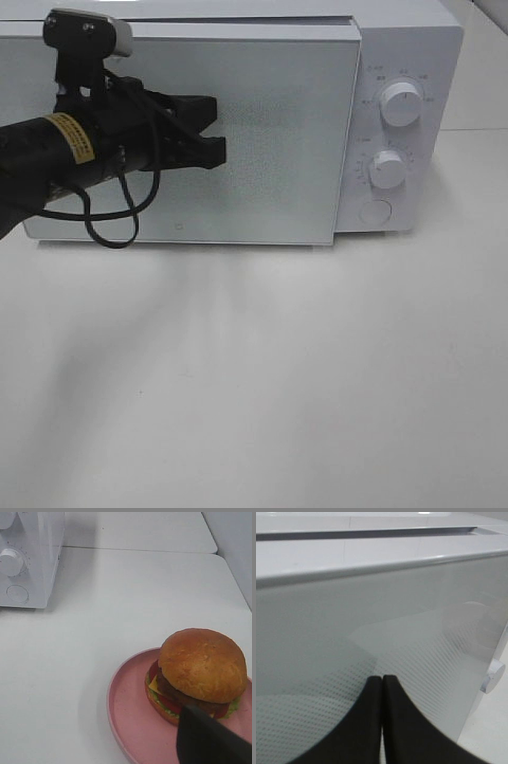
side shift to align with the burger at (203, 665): Right: 0.131 metres
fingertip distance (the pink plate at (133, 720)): 0.271 metres
